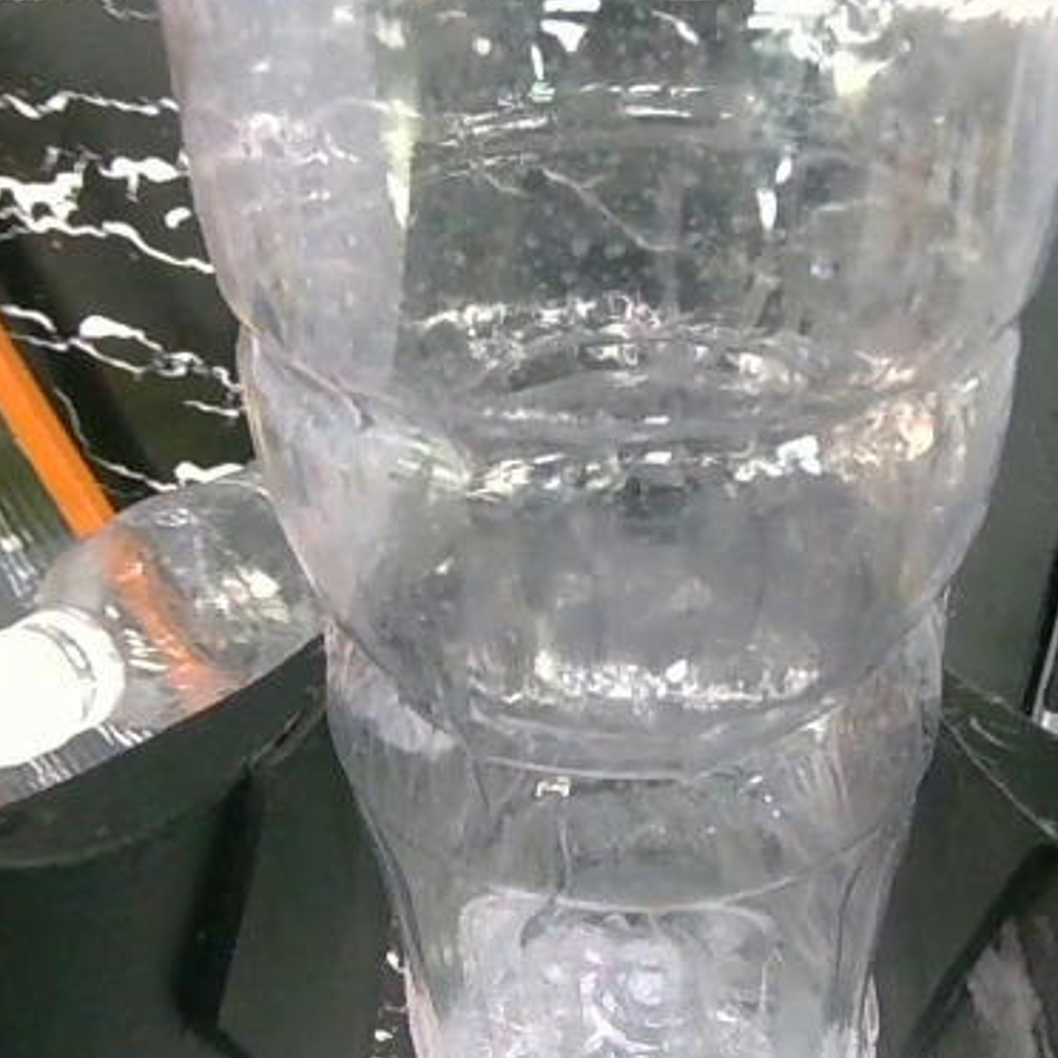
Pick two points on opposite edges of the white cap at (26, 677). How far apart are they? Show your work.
Actual span ~ 3.0 cm
Edge pixels: (3, 631), (59, 743)
Span in pixels = sqrt((59 - 3)**2 + (743 - 631)**2) = 125 px
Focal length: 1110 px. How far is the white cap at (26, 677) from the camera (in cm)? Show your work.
Distance = focal length * actual span / span in pixels = 1110 * 3.0 / 125 = 26.6 cm
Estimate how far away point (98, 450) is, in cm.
49.3
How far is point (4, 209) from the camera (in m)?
0.471
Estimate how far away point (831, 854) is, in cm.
9.2
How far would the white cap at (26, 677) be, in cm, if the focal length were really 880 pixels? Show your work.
Distance = focal length * actual span / span in pixels = 880 * 3.0 / 125 = 21.1 cm
